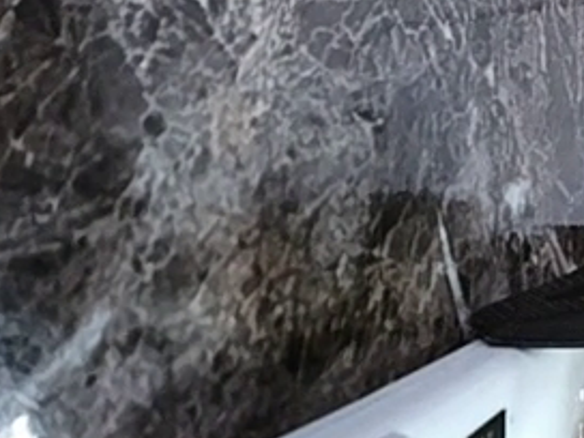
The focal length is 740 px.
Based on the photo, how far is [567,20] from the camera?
20.9 centimetres

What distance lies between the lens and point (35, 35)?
79 millimetres

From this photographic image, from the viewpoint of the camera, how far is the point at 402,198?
0.448 feet

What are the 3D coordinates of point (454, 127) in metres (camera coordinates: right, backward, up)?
(0.034, -0.152, 0.019)

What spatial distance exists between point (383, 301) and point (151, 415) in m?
0.05

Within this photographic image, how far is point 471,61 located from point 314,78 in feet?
0.19

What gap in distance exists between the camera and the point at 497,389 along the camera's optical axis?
128 millimetres

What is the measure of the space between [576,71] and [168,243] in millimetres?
166

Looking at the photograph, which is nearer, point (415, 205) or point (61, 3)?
point (61, 3)

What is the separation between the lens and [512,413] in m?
0.13

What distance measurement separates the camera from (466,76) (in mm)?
156

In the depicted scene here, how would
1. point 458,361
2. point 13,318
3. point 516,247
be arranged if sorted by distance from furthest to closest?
1. point 516,247
2. point 458,361
3. point 13,318

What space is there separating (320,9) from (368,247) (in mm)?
41

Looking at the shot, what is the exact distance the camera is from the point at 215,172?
10.1 cm

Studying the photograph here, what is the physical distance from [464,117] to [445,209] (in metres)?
0.02

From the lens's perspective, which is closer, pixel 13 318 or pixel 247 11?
pixel 13 318

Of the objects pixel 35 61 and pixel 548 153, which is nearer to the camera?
pixel 35 61

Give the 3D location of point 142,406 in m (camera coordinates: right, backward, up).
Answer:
(-0.019, -0.091, -0.024)

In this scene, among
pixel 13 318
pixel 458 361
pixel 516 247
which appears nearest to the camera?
pixel 13 318

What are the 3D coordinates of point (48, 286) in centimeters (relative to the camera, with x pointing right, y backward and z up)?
(-2.8, -8.1, -0.8)

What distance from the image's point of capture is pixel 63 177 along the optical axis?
0.270 ft

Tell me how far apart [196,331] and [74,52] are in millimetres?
40

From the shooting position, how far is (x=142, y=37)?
0.09 meters
